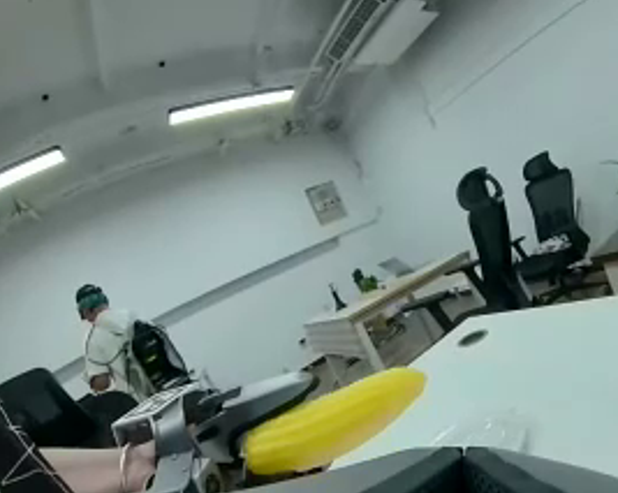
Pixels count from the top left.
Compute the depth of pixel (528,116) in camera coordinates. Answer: about 255 cm
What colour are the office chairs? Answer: Black
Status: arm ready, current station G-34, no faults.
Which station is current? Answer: G-34
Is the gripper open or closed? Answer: The gripper is closed on an object.
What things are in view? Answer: There is a yellow corn cob in a gripper, a white table, a wooden desk, black office chairs, a person with a backpack and ceiling lights.
